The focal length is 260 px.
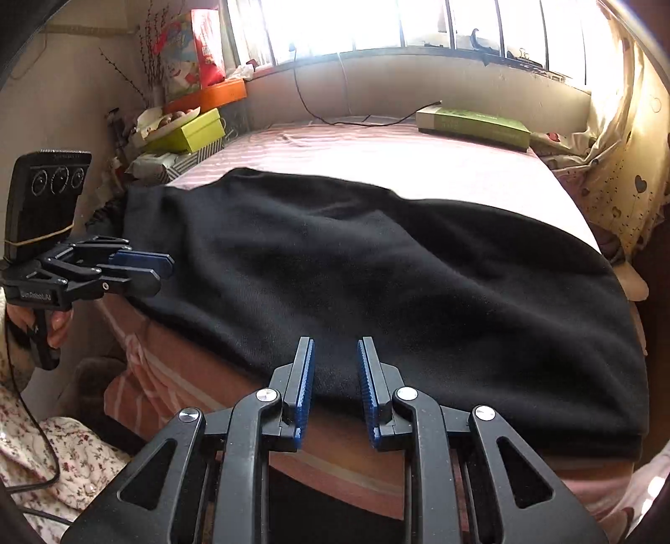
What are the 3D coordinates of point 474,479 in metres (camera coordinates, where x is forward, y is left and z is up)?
(0.048, -0.040, -0.057)

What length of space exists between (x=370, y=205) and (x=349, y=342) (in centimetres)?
13.5

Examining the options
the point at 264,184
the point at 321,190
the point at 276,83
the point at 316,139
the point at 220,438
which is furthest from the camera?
the point at 276,83

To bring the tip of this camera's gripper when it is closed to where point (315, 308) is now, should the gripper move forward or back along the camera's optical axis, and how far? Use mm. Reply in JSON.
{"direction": "forward", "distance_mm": 29}

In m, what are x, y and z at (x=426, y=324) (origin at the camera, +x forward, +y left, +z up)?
(0.136, -0.052, -0.025)

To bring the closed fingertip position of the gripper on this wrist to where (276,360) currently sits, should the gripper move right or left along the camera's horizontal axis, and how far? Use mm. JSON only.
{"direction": "left", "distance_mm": 32}

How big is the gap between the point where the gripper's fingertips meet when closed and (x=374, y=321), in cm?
3.1

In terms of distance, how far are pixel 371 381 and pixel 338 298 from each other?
7.8cm

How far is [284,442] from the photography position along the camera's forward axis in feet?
0.21

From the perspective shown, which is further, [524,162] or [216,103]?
[216,103]

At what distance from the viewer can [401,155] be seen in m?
0.35

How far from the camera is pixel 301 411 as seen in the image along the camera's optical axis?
0.07 meters

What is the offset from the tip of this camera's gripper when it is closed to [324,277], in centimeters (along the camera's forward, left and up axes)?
(4.1, 0.7, 3.8)

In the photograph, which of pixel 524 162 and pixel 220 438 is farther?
pixel 524 162

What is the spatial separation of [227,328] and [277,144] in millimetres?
486

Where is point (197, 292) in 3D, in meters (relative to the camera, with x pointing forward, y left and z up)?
(0.186, 0.109, -0.010)

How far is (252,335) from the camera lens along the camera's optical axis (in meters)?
0.15

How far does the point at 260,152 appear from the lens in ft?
1.59

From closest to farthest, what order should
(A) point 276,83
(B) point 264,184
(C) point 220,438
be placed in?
(C) point 220,438 < (B) point 264,184 < (A) point 276,83

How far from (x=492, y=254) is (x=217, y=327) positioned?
0.20m

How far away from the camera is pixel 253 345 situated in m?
0.14

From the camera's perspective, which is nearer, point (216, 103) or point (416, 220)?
point (416, 220)

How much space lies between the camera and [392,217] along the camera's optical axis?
21.3cm

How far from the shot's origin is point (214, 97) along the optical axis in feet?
1.91

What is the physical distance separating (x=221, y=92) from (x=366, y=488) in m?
0.93

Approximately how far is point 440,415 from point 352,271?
0.371ft

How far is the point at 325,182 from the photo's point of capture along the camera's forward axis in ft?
0.85
